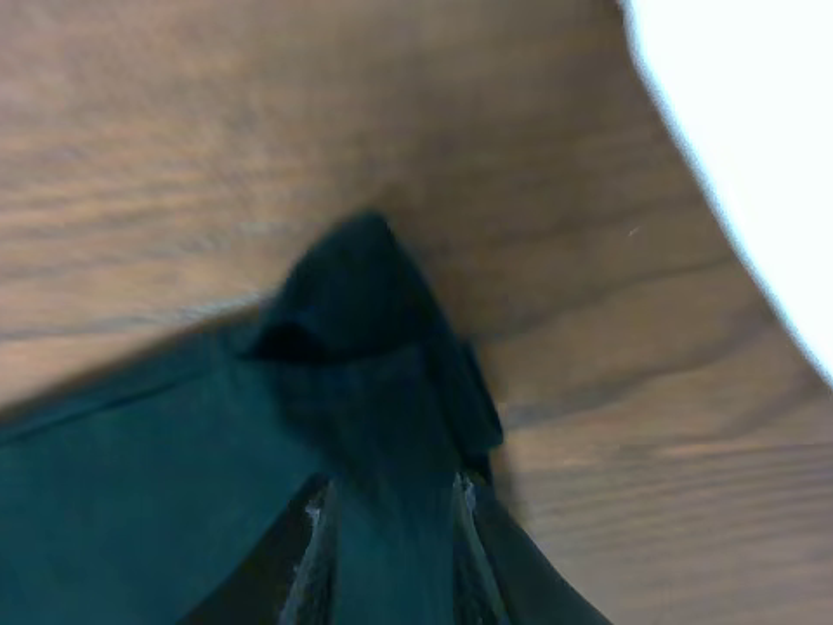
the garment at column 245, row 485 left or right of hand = left
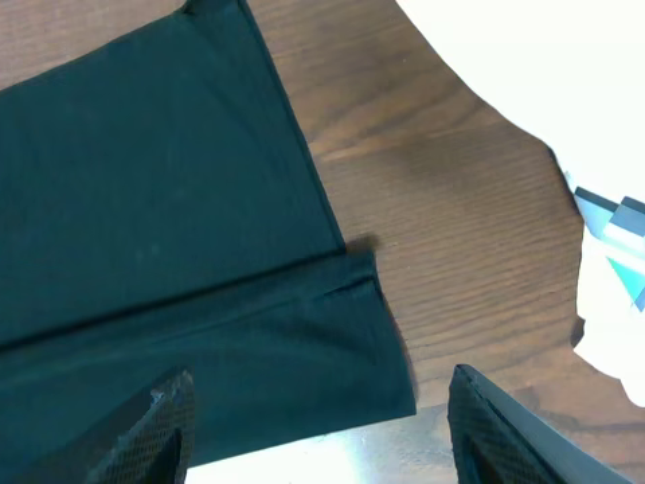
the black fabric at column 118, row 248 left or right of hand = left
